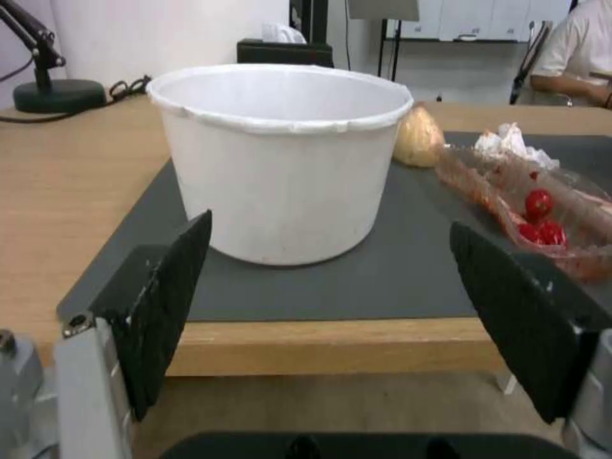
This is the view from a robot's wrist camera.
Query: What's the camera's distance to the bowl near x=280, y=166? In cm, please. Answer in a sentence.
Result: The distance from the camera to the bowl near x=280, y=166 is 20.0cm.
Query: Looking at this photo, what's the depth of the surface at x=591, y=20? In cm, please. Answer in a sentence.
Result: Relative to the camera, the surface at x=591, y=20 sits at a depth of 170.7cm.
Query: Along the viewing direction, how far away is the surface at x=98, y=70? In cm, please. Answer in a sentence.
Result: The camera sees the surface at x=98, y=70 at a depth of 73.9cm.
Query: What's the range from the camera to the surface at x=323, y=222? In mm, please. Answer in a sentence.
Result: The z-distance from the camera to the surface at x=323, y=222 is 233mm.
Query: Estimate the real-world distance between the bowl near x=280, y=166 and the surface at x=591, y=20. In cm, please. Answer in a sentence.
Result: A straight line from the bowl near x=280, y=166 to the surface at x=591, y=20 would be 235.0cm long.
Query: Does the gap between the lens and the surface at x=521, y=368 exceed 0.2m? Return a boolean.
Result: False
